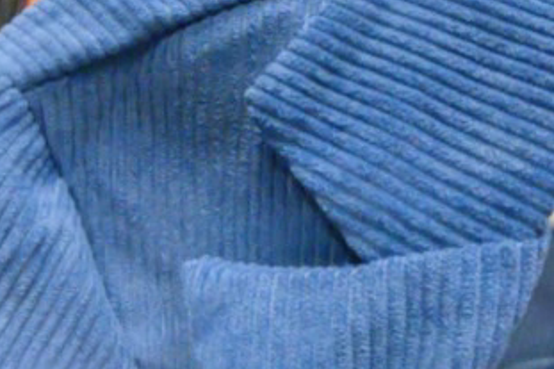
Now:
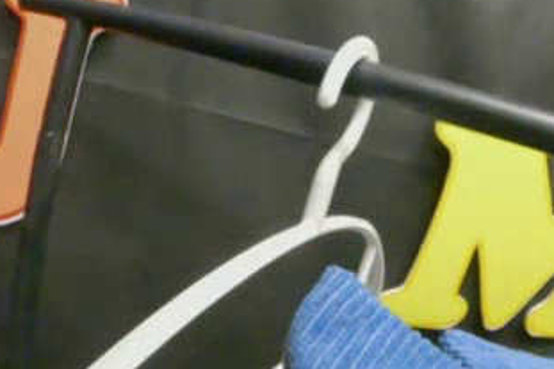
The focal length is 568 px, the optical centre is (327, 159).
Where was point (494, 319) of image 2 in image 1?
hidden
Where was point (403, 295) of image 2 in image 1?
hidden
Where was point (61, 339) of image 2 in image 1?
hidden
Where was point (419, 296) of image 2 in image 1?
hidden
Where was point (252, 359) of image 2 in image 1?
hidden
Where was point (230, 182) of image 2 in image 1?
hidden
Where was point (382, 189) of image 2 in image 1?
hidden
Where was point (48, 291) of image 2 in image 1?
hidden
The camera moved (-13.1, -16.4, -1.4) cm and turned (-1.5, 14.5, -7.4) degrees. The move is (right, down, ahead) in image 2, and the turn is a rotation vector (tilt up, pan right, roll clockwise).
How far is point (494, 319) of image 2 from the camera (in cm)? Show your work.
Same point in image 1: hidden, so can't triangulate
Depth ~ 58.7 cm
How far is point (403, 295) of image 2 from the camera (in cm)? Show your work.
Same point in image 1: hidden, so can't triangulate
Depth ~ 56.1 cm
